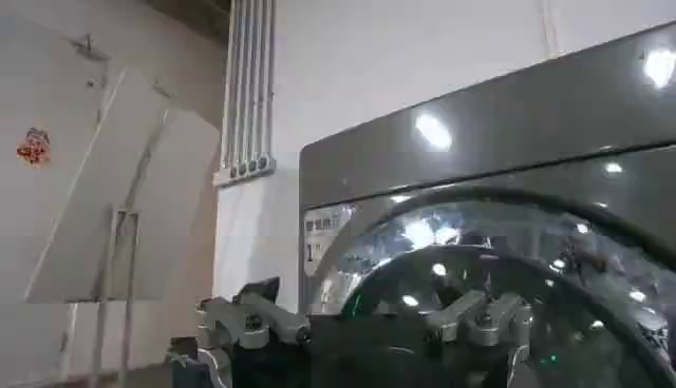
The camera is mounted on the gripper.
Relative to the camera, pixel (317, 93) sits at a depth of 195 cm.
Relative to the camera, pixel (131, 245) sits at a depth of 150 cm.
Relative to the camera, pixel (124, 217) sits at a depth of 146 cm.
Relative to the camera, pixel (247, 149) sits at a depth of 230 cm.
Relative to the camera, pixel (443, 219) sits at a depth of 50 cm.
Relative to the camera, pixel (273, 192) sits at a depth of 208 cm.
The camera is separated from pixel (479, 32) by 142 cm.
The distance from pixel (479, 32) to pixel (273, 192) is 133 cm.
